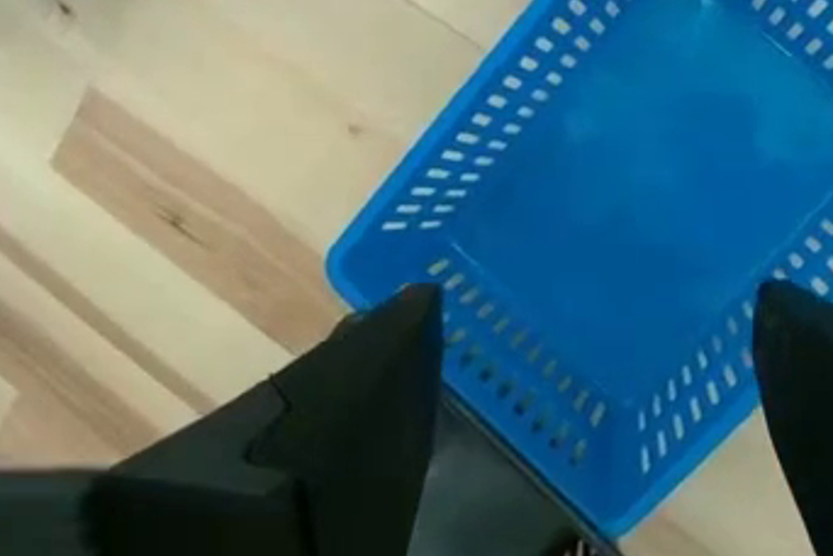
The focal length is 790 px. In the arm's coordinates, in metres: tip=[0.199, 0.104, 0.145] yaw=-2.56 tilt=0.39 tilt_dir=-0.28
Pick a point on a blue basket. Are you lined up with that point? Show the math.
Blue basket: at (709, 135)
Spot straight below the gripper: (681, 202)
Offset right in the picture: about 0.008 m
Offset up in the picture: about 0.022 m
Picture right, in the arm's axes = (cos(yaw), sin(yaw)) = (cos(-2.56), sin(-2.56)) = (-0.836, -0.549)
Picture up, in the arm's axes = (-sin(yaw), cos(yaw)) = (0.549, -0.836)
Move = offset right * picture right + offset up * picture up = 0.008 * (-0.836, -0.549) + 0.022 * (0.549, -0.836) = (0.005, -0.023) m
New position = tip + move = (0.199, 0.104) + (0.005, -0.023) = (0.204, 0.081) m
Length of the move = sqrt(0.005^2 + (-0.023)^2) = 0.024 m
Lined up (within 0.02 m)? 0.024 >= 0.02, so no
